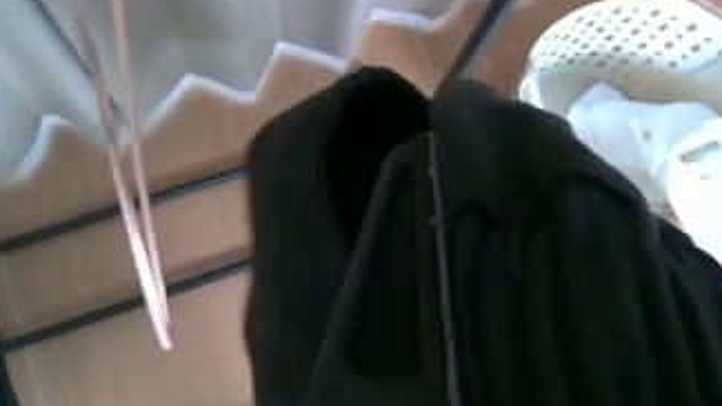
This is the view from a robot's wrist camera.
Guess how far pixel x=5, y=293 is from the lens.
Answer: 125.3 centimeters
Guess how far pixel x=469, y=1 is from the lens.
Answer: 143.7 centimeters
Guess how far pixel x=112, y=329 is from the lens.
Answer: 126.0 centimeters
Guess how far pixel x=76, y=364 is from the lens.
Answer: 124.3 centimeters
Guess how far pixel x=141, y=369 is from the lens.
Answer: 125.1 centimeters
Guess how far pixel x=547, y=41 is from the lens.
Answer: 113.4 centimeters
